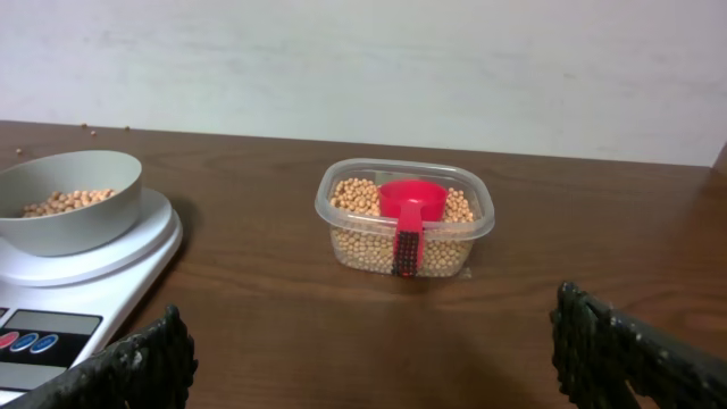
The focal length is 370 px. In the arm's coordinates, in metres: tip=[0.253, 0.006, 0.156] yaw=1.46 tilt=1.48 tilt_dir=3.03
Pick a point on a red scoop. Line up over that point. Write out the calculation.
Red scoop: pixel (402, 191)
Going straight down, the gripper lands: below the image
Error right in the image ≈ 0.046 m
Error up in the image ≈ 0.257 m
Image right, in the arm's axes = (cos(yaw), sin(yaw)) = (cos(1.46), sin(1.46)) = (0.111, 0.994)
Image up, in the arm's axes = (-sin(yaw), cos(yaw)) = (-0.994, 0.111)
Move = error right × image right + error up × image up = 0.046 × (0.111, 0.994) + 0.257 × (-0.994, 0.111) = (-0.250, 0.074) m
New position = tip + move = (0.253, 0.006) + (-0.250, 0.074) = (0.003, 0.080) m
Length of the move = √((-0.250)² + 0.074²) = 0.261 m
Lined up already (within 0.02 m)? 0.261 ≥ 0.02, so no
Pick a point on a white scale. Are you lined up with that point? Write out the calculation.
White scale: pixel (72, 294)
Going straight down, the gripper lands: below the image
Error right in the image ≈ -0.216 m
Error up in the image ≈ 0.144 m
Image right, in the arm's axes = (cos(yaw), sin(yaw)) = (cos(1.46), sin(1.46)) = (0.111, 0.994)
Image up, in the arm's axes = (-sin(yaw), cos(yaw)) = (-0.994, 0.111)
Move = error right × image right + error up × image up = -0.216 × (0.111, 0.994) + 0.144 × (-0.994, 0.111) = (-0.167, -0.199) m
New position = tip + move = (0.253, 0.006) + (-0.167, -0.199) = (0.086, -0.193) m
Length of the move = √((-0.167)² + (-0.199)²) = 0.260 m
Lined up (within 0.02 m)? 0.260 ≥ 0.02, so no
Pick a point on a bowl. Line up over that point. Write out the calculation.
Bowl: pixel (64, 233)
Going straight down, the gripper lands: below the image
Error right in the image ≈ -0.220 m
Error up in the image ≈ 0.163 m
Image right, in the arm's axes = (cos(yaw), sin(yaw)) = (cos(1.46), sin(1.46)) = (0.111, 0.994)
Image up, in the arm's axes = (-sin(yaw), cos(yaw)) = (-0.994, 0.111)
Move = error right × image right + error up × image up = -0.220 × (0.111, 0.994) + 0.163 × (-0.994, 0.111) = (-0.186, -0.201) m
New position = tip + move = (0.253, 0.006) + (-0.186, -0.201) = (0.067, -0.195) m
Length of the move = √((-0.186)² + (-0.201)²) = 0.274 m
Lined up already (within 0.02 m)? 0.274 ≥ 0.02, so no
